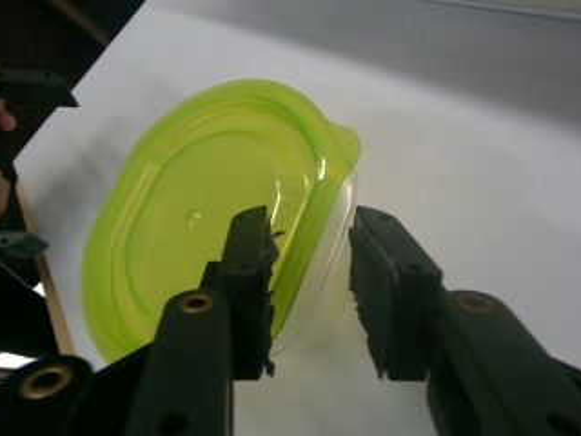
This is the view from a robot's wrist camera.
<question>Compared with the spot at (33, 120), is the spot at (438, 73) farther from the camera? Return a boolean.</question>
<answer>False</answer>
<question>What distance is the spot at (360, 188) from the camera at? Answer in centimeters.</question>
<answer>Approximately 17.2 cm</answer>
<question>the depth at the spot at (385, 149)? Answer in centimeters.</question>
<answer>Approximately 17.3 cm</answer>
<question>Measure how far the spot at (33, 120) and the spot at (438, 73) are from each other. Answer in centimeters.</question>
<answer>Approximately 114.4 cm</answer>
